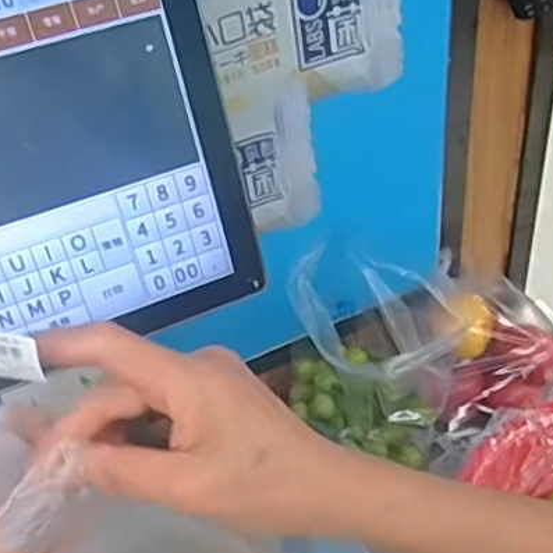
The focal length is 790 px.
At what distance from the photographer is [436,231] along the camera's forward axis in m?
0.843

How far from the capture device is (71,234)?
527mm

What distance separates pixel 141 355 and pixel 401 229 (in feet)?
1.734

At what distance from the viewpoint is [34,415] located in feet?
1.263

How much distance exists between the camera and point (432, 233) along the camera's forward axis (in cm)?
83.9

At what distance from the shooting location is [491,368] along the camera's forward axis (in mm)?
826

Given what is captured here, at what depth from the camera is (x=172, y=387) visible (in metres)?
0.320

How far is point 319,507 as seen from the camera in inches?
13.02

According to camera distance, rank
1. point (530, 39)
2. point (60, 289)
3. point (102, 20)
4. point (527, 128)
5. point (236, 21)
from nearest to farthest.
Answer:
point (102, 20) < point (60, 289) < point (236, 21) < point (530, 39) < point (527, 128)

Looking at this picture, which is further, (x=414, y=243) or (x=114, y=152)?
(x=414, y=243)

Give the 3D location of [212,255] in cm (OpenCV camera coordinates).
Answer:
(-4.6, -1.5, 57.0)

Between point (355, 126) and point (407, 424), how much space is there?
297 millimetres

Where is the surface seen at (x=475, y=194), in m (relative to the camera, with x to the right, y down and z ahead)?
(0.217, -0.090, 0.847)

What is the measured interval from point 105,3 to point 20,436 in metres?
0.263

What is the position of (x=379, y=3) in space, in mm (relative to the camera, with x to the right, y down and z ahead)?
(86, -227, 646)

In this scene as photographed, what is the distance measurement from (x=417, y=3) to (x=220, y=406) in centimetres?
46.4

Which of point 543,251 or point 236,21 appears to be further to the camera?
point 543,251

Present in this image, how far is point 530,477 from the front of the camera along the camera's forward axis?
28.78 inches

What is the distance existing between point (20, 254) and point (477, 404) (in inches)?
19.57

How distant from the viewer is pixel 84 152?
514mm

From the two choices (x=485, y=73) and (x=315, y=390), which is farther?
(x=315, y=390)

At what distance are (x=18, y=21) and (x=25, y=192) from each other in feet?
0.350

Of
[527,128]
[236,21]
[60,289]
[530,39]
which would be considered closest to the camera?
[60,289]
